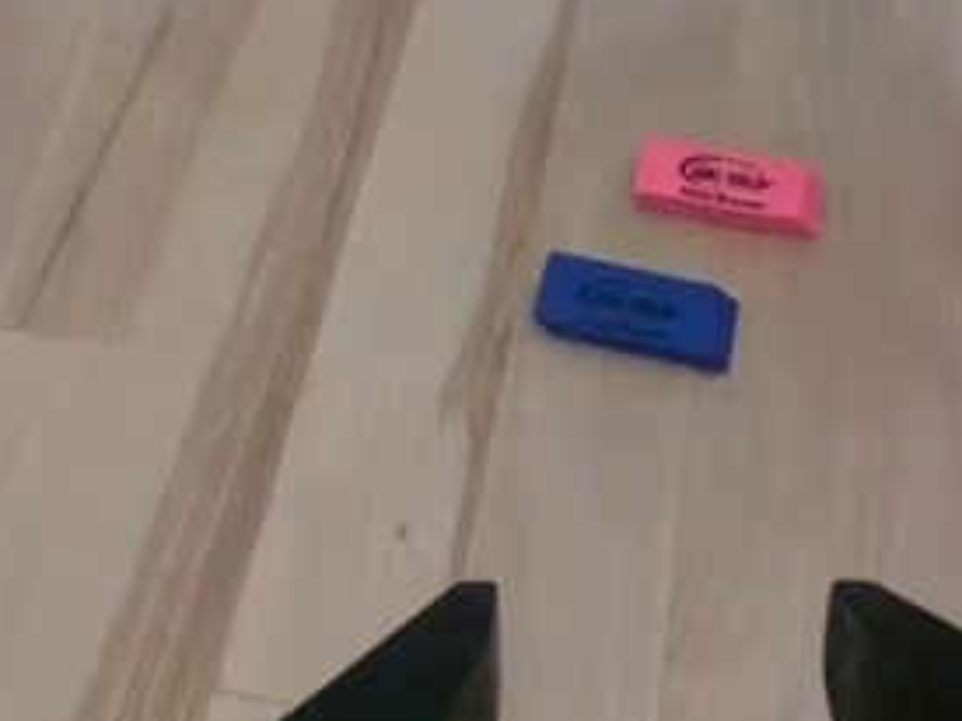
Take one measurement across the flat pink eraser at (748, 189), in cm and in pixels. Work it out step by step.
Physical size ≈ 4.9 cm
Edge pixels: (633, 171), (816, 201)
Size in pixels = √((816 - 633)² + (201 - 171)²) = 185 px
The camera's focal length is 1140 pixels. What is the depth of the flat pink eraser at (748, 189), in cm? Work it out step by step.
Depth = focal length · physical size / size in pixels = 1140 · 4.9 / 185 = 30.2 cm
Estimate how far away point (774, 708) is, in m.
0.242
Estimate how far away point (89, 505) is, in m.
0.259
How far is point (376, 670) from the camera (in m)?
0.084
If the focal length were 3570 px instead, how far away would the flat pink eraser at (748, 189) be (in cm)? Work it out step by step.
Depth = focal length · physical size / size in pixels = 3570 · 4.9 / 185 = 94.6 cm
